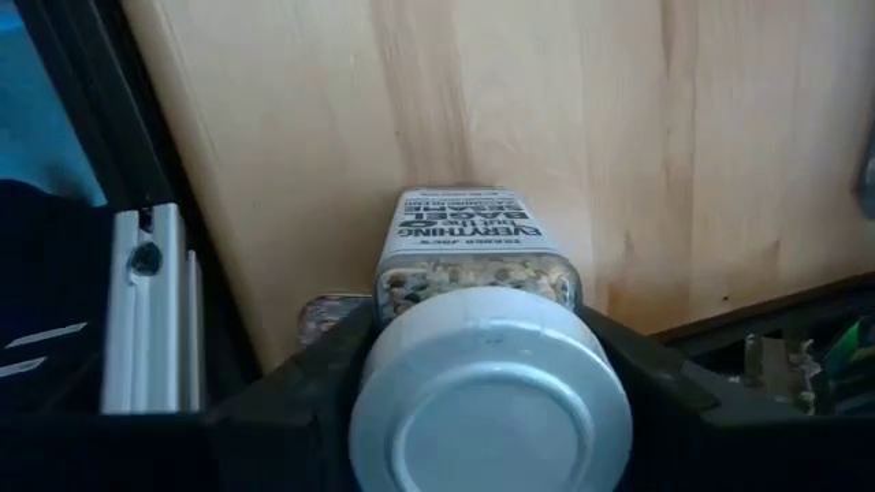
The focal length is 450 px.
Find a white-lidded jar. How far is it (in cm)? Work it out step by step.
Location: (490, 412)
Edge pixels: (365, 366), (610, 366)
Size in pixels = 610 − 365 = 245 px
Real size ≈ 3.8 cm
Depth = focal length × real size ÷ size in pixels = 450 × 3.8 ÷ 245 = 7.0 cm
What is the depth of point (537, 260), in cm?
8.7
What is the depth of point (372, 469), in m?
0.068
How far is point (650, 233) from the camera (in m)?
0.189
